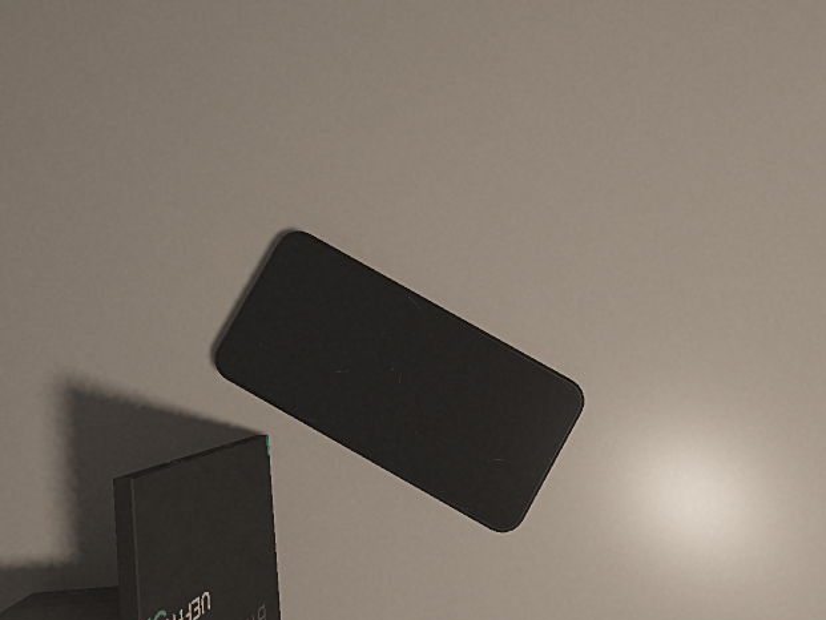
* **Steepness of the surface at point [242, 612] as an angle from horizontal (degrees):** 77
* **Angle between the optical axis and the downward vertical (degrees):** 4
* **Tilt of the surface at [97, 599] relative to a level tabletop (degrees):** 90
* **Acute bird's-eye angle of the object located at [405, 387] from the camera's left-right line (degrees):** 29
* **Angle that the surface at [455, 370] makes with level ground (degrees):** 0
